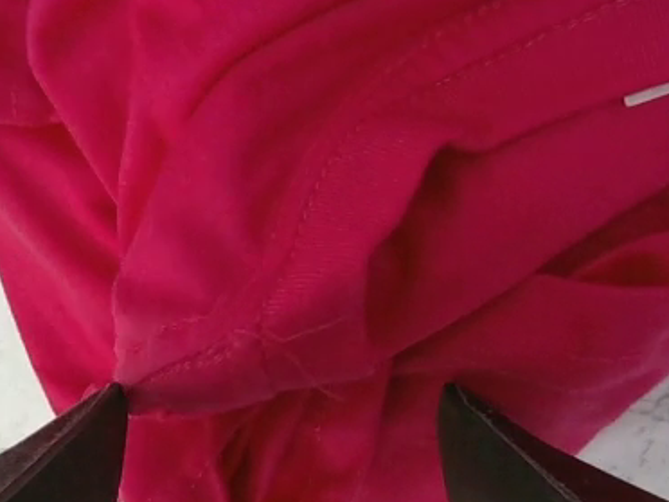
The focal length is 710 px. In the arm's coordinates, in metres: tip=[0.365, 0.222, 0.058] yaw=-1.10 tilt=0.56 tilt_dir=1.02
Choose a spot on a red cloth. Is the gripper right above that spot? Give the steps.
Red cloth: pixel (310, 162)
Spot straight below the gripper: (279, 410)
Error right in the picture ≈ 0.006 m
Error up in the picture ≈ 0.052 m
Picture right, in the arm's axes = (cos(yaw), sin(yaw)) = (cos(-1.10), sin(-1.10)) = (0.454, -0.891)
Picture up, in the arm's axes = (-sin(yaw), cos(yaw)) = (0.891, 0.454)
Move = error right × picture right + error up × picture up = 0.006 × (0.454, -0.891) + 0.052 × (0.891, 0.454) = (0.049, 0.018) m
Target = tip + move = (0.365, 0.222) + (0.049, 0.018) = (0.414, 0.240) m
Distance to move = √(0.049² + 0.018²) = 0.052 m
Lined up (within 0.02 m)? 0.052 ≥ 0.02, so no
